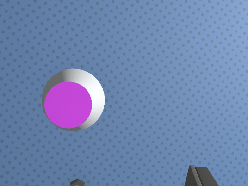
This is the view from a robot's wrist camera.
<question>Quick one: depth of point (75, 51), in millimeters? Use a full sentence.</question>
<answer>The picture puts point (75, 51) at a depth of 310 millimetres.</answer>
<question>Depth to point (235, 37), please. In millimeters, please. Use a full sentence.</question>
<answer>In camera coordinates, point (235, 37) has a depth of 344 millimetres.</answer>
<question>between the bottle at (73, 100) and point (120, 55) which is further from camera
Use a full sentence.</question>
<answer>Given the bottle at (73, 100) and point (120, 55), the farther one from the lens is point (120, 55).</answer>
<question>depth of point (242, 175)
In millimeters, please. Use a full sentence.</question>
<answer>Looking through the camera, point (242, 175) is about 352 millimetres away.</answer>
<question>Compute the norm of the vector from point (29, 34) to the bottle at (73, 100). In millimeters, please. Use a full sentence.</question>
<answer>In the real scene, point (29, 34) and the bottle at (73, 100) are separated by 197 millimetres, point to point.</answer>
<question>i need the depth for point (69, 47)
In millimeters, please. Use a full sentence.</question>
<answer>Seen from the camera, point (69, 47) lies at a depth of 308 millimetres.</answer>
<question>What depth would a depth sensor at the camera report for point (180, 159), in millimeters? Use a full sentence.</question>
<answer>Point (180, 159) is at a depth of 337 millimetres.</answer>
